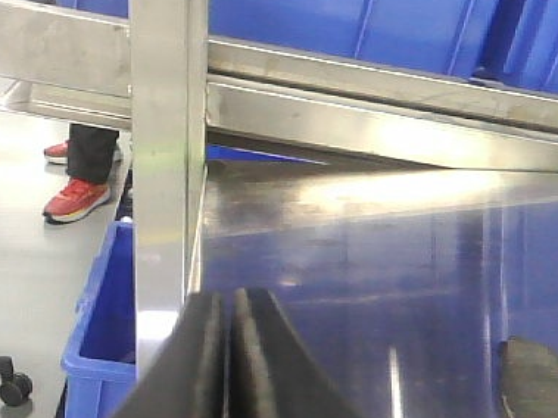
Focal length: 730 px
1. Quick one: the spot at pixel (31,415) nearer the lens than the spot at pixel (16,165)? Reply YES or NO.
YES
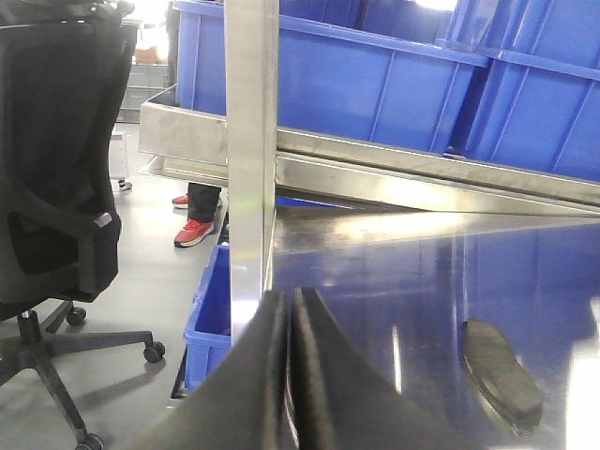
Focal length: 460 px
2. Quick one: the black office chair seen at (56,187) nearer the lens than the spot at pixel (558,210)? Reply YES or NO.
NO
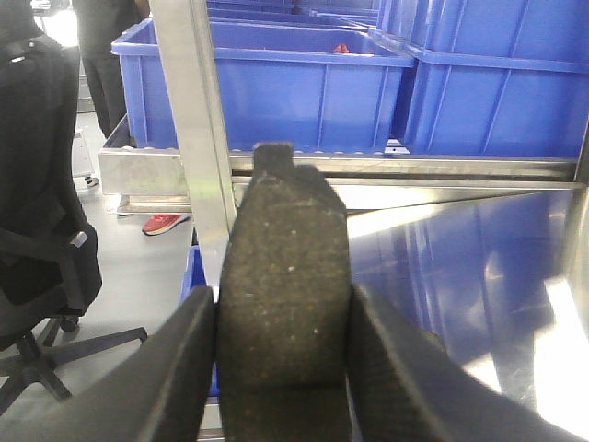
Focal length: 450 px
3. Quick one: the black office chair seen at (46,231) nearer the lens than the grey floor seen at (139,295)? Reply YES or NO.
YES
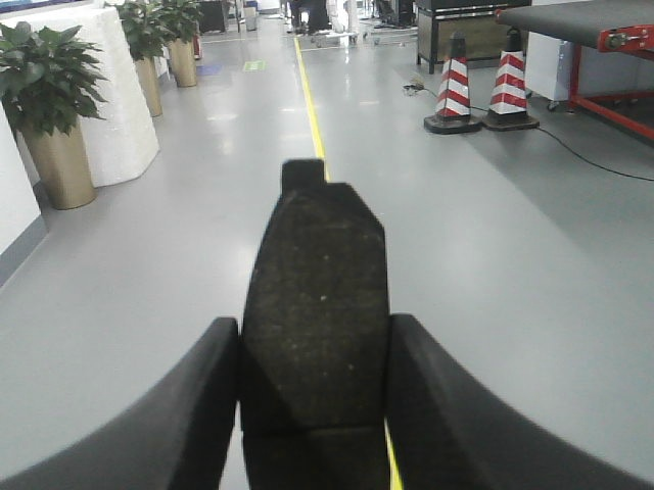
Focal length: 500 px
4. Quick one: the white pillar seen at (118,112) nearer the lens than the spot at pixel (191,279)? Reply YES or NO.
NO
